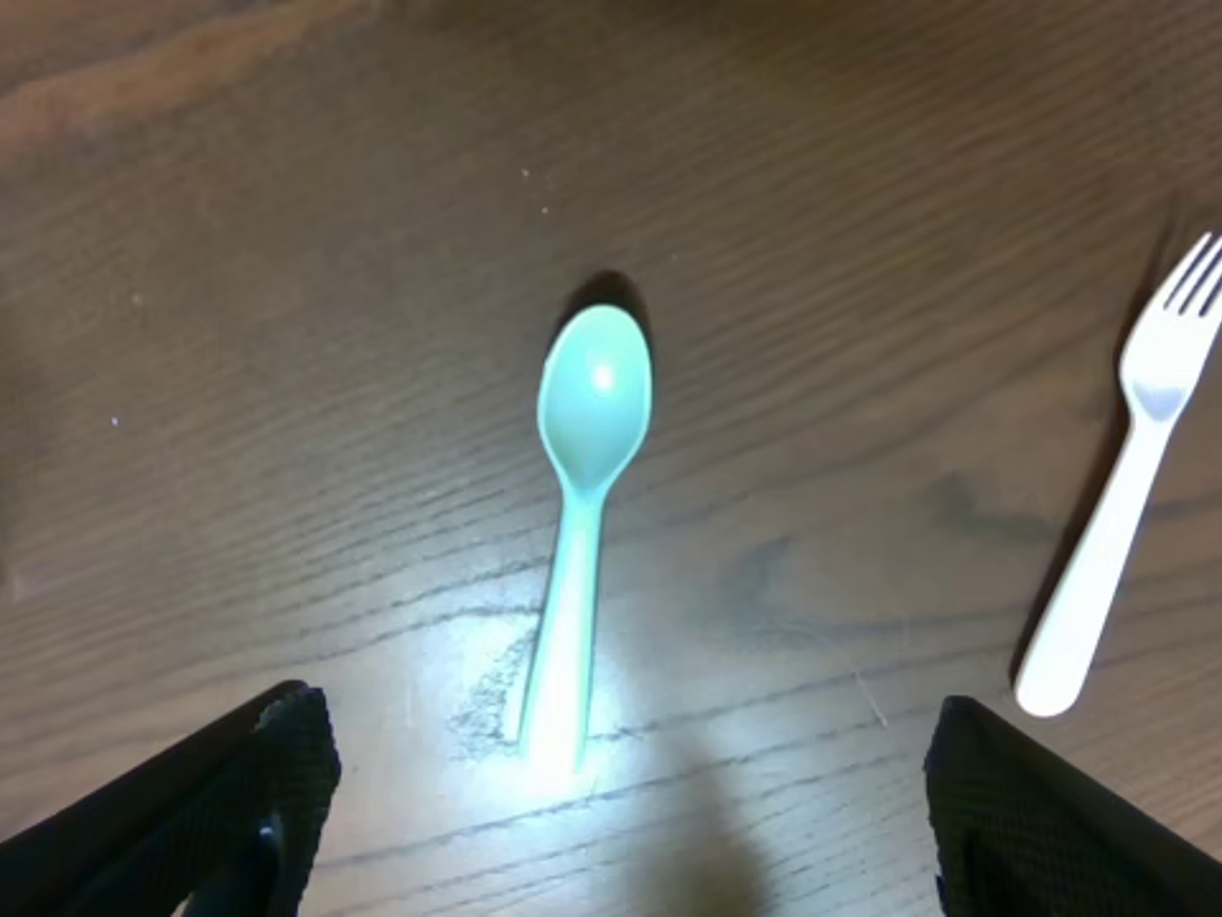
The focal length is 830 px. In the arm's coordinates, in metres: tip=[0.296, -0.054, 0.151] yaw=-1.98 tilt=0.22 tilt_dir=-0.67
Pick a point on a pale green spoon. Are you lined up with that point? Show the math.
Pale green spoon: pixel (594, 398)
Where the gripper would land: (592, 461)
Error right in the picture ≈ 0.001 m
Error up in the picture ≈ 0.019 m
Picture right, in the arm's axes = (cos(yaw), sin(yaw)) = (cos(-1.98), sin(-1.98)) = (-0.398, -0.917)
Picture up, in the arm's axes = (-sin(yaw), cos(yaw)) = (0.917, -0.398)
Move = error right × picture right + error up × picture up = 0.001 × (-0.398, -0.917) + 0.019 × (0.917, -0.398) = (0.017, -0.008) m
Goal = tip + move = (0.296, -0.054) + (0.017, -0.008) = (0.313, -0.062) m
Distance to move = √(0.017² + (-0.008)²) = 0.019 m
Lined up (within 0.02 m)? 0.019 < 0.02, so yes
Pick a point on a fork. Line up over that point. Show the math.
Fork: pixel (1172, 340)
Where the gripper would land: (592, 461)
Error right in the picture ≈ 0.173 m
Error up in the picture ≈ 0.037 m
Picture right, in the arm's axes = (cos(yaw), sin(yaw)) = (cos(-1.98), sin(-1.98)) = (-0.398, -0.917)
Picture up, in the arm's axes = (-sin(yaw), cos(yaw)) = (0.917, -0.398)
Move = error right × picture right + error up × picture up = 0.173 × (-0.398, -0.917) + 0.037 × (0.917, -0.398) = (-0.035, -0.173) m
Goal = tip + move = (0.296, -0.054) + (-0.035, -0.173) = (0.261, -0.227) m
Distance to move = √((-0.035)² + (-0.173)²) = 0.177 m
Lined up to begin with (within 0.02 m)? 0.177 ≥ 0.02, so no
